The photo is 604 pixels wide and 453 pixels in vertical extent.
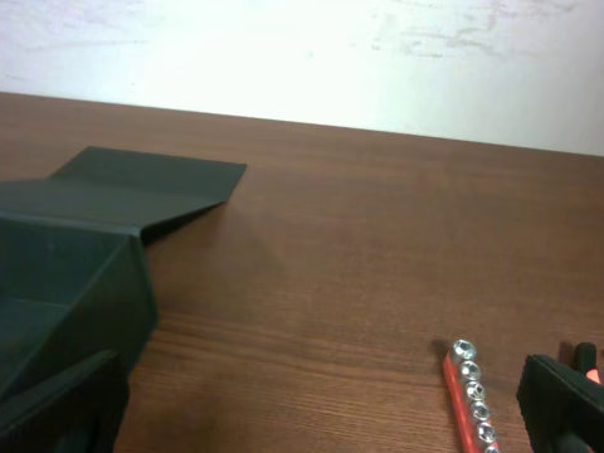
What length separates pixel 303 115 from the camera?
0.607 metres

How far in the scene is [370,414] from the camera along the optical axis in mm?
252

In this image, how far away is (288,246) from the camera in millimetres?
381

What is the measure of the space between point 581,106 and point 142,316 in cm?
59.0

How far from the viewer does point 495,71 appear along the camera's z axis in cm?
52.2

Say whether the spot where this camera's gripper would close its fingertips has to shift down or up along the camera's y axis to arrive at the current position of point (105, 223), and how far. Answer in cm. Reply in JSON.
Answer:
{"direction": "up", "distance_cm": 3.7}

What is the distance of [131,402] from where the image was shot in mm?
255

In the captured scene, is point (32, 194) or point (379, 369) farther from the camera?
point (32, 194)

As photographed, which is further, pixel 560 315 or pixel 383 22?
pixel 383 22

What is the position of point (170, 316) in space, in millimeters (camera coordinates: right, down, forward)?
(-98, 67, 310)

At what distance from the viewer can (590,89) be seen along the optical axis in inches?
20.27

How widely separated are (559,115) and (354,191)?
32.8 centimetres

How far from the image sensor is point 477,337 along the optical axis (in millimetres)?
301

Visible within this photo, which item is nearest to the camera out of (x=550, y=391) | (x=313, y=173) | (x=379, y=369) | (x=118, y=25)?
(x=550, y=391)

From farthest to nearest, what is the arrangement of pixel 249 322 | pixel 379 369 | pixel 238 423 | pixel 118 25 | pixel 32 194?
pixel 118 25, pixel 32 194, pixel 249 322, pixel 379 369, pixel 238 423

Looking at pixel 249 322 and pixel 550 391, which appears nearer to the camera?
pixel 550 391

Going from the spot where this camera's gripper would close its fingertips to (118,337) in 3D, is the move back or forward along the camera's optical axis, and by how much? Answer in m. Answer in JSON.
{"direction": "forward", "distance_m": 0.159}

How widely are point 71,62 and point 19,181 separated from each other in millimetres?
292

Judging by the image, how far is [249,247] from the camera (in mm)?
377

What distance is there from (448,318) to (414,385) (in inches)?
2.77

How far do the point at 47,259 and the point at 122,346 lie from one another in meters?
0.084

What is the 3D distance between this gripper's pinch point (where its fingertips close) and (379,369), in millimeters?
200

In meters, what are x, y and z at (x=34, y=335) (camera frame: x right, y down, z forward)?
(-0.185, 0.076, 0.291)

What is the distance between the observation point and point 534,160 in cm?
54.7

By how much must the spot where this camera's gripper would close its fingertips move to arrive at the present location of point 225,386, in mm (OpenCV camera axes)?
(-53, 69, 170)

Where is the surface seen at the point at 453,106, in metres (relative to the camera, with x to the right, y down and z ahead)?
(0.213, -0.169, 0.561)

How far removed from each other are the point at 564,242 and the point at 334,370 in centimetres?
28.7
